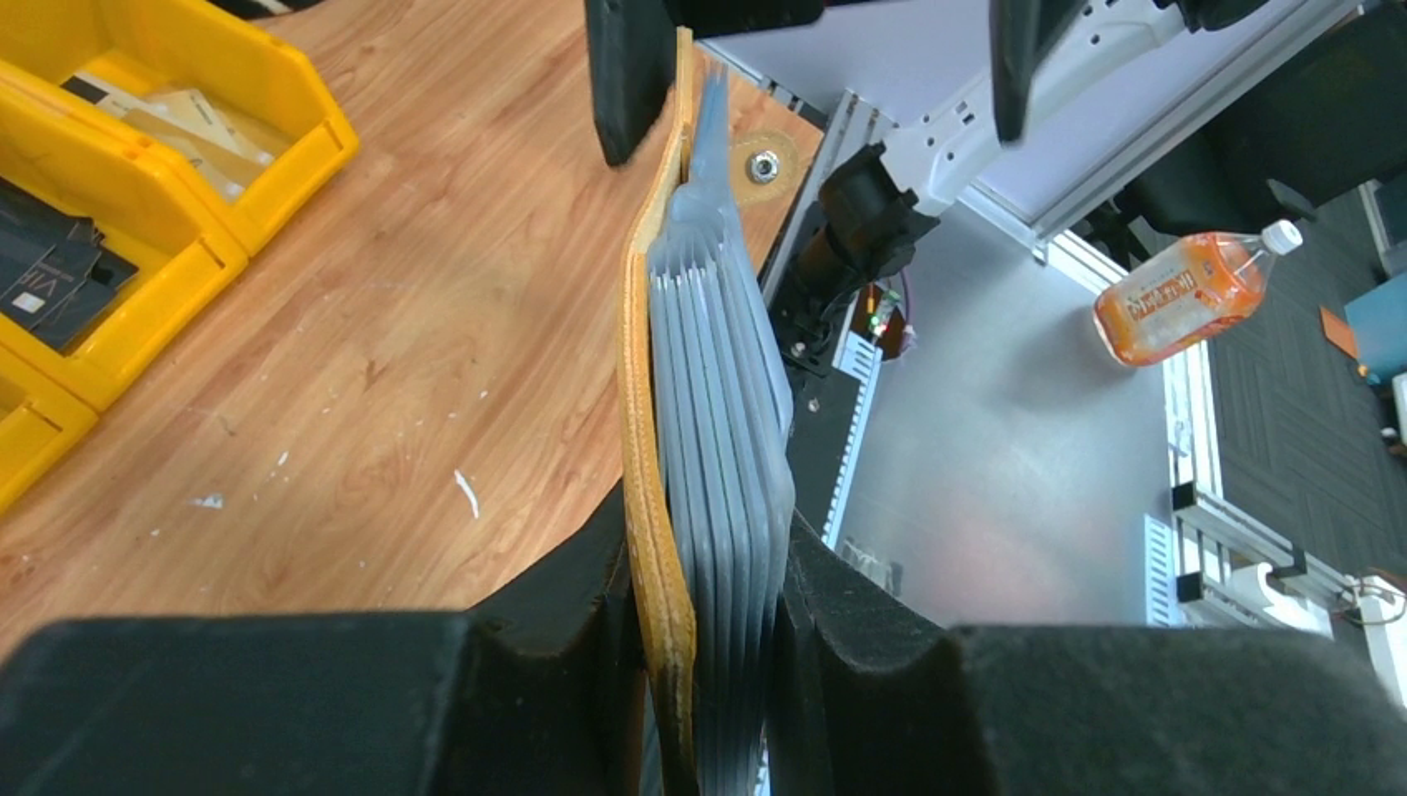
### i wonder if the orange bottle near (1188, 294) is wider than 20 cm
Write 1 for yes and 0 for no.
0

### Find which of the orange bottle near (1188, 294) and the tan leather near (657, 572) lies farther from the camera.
orange bottle

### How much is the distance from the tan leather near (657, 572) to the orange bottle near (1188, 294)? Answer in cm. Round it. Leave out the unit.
85

